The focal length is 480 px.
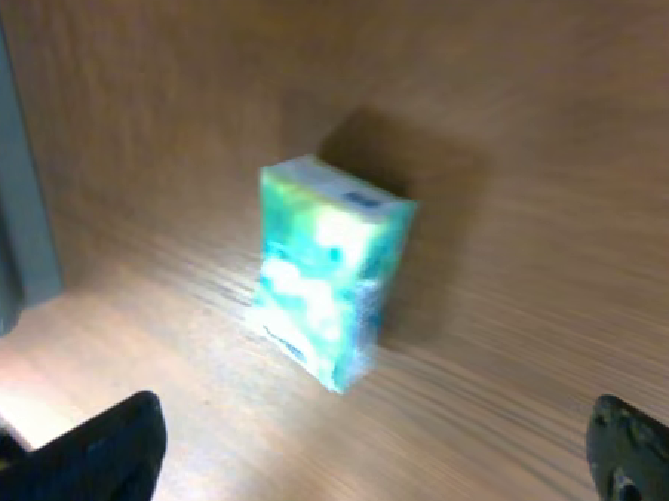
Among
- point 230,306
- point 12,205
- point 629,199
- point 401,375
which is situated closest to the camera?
point 629,199

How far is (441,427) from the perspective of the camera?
0.196 meters

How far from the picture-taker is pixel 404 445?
0.699 feet

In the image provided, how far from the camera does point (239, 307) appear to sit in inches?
10.02

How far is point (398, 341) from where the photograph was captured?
0.195 meters

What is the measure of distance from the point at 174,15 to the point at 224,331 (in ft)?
0.519

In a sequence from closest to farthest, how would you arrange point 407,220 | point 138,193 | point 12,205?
point 407,220 < point 138,193 < point 12,205

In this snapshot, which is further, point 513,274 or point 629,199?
point 513,274

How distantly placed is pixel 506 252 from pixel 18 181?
1.088 ft

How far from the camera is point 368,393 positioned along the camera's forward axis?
21.6 centimetres

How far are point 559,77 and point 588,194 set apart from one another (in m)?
0.034

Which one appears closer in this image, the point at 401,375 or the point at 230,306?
the point at 401,375

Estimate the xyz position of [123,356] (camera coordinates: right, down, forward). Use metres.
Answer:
(-0.152, 0.077, 0.363)

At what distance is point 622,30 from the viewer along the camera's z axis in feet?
0.379

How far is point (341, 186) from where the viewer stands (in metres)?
0.164

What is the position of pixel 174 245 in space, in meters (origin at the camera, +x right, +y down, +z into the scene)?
(-0.088, -0.003, 0.274)

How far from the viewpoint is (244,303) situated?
0.826 ft

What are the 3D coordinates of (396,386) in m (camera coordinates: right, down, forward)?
(0.027, 0.058, 0.204)

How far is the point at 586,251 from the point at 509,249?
24 millimetres

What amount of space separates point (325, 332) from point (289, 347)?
0.023 meters

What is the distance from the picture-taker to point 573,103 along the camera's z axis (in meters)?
0.128

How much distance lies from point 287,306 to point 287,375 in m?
0.086

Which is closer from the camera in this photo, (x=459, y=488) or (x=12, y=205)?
(x=459, y=488)
